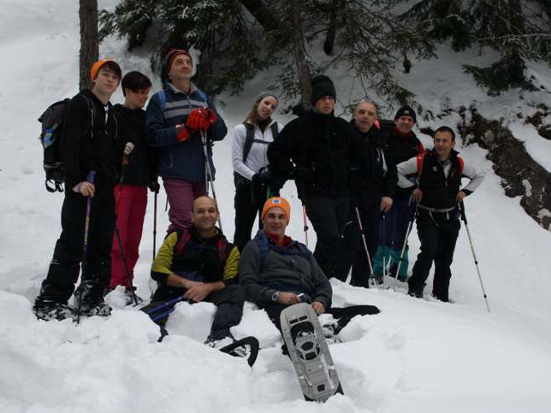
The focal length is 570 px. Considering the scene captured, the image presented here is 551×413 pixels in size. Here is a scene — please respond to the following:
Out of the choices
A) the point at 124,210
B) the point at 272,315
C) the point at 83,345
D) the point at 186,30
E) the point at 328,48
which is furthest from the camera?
the point at 328,48

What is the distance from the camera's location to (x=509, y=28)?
11.9 metres

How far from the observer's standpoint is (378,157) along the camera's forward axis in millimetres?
6990

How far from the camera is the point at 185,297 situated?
480 cm

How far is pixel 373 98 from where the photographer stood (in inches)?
507

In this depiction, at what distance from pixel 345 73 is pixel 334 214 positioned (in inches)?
323

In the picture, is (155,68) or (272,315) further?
(155,68)

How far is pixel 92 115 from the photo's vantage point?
16.0 ft

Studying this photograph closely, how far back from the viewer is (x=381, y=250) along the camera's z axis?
8.21 meters

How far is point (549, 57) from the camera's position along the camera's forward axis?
38.1ft

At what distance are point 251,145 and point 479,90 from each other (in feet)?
27.5

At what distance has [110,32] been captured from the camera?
1161 centimetres

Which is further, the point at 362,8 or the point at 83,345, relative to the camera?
the point at 362,8

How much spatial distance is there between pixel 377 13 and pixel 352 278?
8236mm

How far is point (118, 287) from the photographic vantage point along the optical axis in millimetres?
5554

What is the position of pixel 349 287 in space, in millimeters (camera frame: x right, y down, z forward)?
(783, 860, 6032)

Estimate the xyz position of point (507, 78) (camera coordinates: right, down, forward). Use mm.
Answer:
(5006, -2765, 12282)

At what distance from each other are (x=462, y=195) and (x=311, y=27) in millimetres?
6814

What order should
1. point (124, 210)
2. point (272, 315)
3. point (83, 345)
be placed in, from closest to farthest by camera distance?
point (83, 345), point (272, 315), point (124, 210)

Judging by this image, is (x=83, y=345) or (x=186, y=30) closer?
(x=83, y=345)

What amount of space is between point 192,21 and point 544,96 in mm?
7607

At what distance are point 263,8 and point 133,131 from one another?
765 centimetres

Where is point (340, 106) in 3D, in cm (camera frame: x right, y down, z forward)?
(147, -224, 1284)
